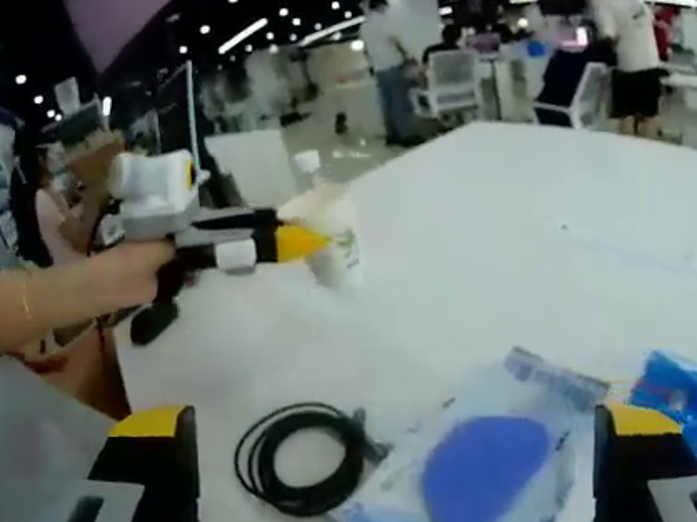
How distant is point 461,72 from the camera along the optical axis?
252.3cm

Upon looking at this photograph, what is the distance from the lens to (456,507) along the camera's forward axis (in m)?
0.189

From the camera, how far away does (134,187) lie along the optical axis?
0.800 feet

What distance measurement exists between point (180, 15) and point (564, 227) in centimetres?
565.6

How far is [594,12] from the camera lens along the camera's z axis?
1.430 metres

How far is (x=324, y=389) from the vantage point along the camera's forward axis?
331 mm

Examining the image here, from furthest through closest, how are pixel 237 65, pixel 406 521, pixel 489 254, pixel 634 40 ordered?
pixel 237 65
pixel 634 40
pixel 489 254
pixel 406 521

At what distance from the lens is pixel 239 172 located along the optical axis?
198.2cm

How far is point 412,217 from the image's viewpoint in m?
0.588

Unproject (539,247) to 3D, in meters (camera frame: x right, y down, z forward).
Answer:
(0.252, -0.018, 0.421)

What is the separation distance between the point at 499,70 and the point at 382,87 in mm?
1271

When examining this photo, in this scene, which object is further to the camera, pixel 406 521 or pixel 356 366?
pixel 356 366

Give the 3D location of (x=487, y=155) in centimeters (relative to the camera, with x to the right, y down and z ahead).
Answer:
(32.4, -25.0, 76.1)

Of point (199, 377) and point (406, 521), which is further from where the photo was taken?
point (199, 377)

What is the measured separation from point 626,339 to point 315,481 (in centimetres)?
31.3

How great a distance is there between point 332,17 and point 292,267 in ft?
17.101

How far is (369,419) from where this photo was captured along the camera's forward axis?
0.944 feet
